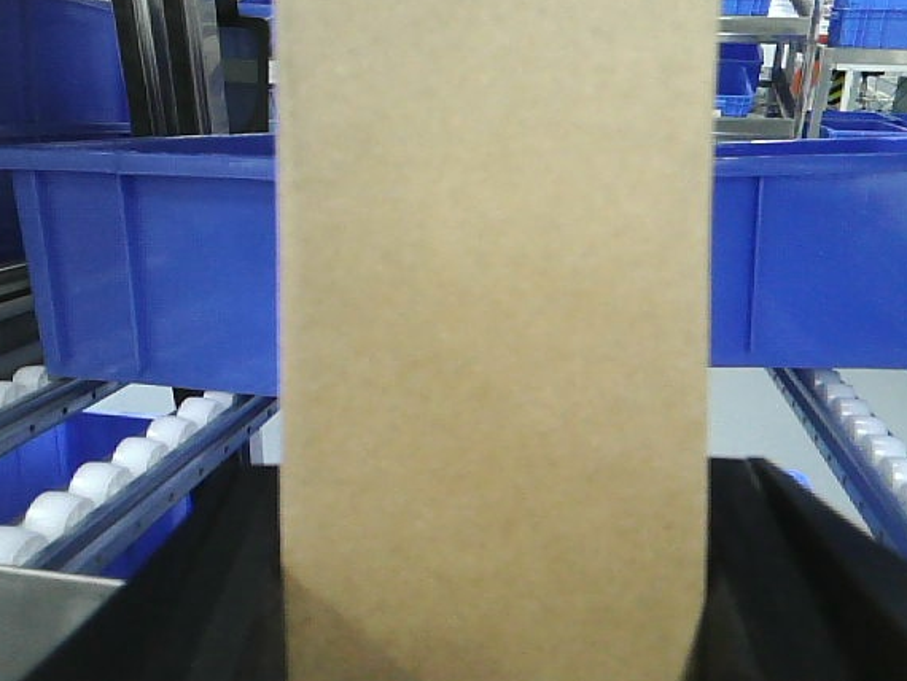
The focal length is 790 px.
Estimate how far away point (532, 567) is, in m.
0.086
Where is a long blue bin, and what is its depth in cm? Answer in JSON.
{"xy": [132, 260], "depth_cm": 55.8}
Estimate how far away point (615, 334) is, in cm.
8.2
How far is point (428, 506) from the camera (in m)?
0.085
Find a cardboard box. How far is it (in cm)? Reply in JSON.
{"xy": [497, 323], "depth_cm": 8.1}
